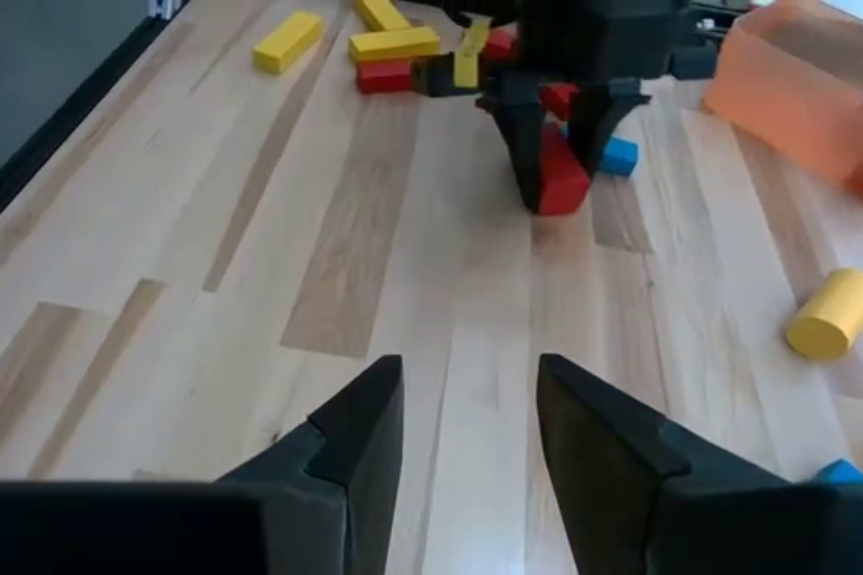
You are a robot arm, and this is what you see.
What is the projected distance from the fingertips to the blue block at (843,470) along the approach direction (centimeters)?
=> about 10.8 cm
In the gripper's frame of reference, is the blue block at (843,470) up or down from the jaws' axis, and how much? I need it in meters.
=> 0.114 m down
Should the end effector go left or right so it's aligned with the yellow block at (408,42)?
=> left
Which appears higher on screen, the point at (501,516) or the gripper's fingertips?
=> the gripper's fingertips
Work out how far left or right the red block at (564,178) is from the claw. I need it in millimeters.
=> 84 mm to the right
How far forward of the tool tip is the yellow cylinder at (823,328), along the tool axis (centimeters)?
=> about 17.0 cm
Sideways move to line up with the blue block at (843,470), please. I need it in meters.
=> 0.196 m to the right
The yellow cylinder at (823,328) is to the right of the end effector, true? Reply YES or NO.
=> YES
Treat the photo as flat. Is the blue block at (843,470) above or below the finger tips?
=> below
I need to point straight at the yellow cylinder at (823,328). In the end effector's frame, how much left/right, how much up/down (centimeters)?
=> 22.0 cm to the right and 6.7 cm down
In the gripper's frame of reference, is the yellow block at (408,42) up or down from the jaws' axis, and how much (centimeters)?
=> 9.9 cm up
